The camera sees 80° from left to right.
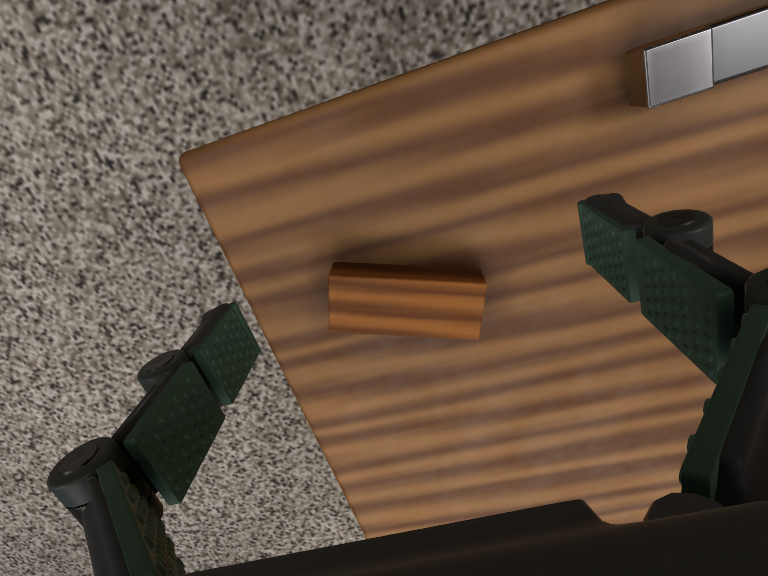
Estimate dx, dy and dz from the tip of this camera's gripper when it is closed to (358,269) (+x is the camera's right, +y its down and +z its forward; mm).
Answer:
(-28, -14, 186)

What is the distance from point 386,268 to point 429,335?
0.207 ft

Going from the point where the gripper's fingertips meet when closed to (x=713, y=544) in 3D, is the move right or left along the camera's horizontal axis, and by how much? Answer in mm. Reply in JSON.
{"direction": "right", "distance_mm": 19}

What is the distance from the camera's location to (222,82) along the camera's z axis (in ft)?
3.58

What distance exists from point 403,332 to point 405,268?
51 mm

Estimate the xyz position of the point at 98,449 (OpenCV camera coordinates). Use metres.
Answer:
(-0.070, 0.040, 0.112)

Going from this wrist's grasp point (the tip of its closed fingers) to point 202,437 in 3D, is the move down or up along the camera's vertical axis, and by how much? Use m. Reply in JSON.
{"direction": "down", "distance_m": 0.045}

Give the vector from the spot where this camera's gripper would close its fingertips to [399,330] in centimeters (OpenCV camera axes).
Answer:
(0.4, 3.4, 19.1)

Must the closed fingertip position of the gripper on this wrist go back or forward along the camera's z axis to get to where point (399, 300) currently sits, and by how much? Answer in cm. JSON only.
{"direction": "forward", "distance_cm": 18.0}

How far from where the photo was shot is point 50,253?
4.236 ft

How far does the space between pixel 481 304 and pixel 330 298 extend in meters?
0.12

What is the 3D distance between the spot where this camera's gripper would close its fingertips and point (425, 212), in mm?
192

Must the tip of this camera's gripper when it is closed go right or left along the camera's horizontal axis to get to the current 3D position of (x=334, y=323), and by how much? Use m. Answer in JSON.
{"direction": "left", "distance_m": 0.047}

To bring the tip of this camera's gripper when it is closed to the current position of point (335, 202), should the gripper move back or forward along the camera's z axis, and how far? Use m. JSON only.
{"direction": "forward", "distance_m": 0.180}

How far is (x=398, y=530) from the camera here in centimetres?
50.2

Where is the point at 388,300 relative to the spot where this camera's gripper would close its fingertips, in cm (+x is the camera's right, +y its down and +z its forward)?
(-0.5, 1.0, 18.0)

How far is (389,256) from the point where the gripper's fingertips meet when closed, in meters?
0.20

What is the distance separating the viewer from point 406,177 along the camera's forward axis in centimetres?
34.1

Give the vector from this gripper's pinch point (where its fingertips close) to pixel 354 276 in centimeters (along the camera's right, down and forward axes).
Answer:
(-3.0, -0.8, 17.4)

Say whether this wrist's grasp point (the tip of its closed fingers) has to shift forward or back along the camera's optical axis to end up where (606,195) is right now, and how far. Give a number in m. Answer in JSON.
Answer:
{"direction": "back", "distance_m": 0.019}
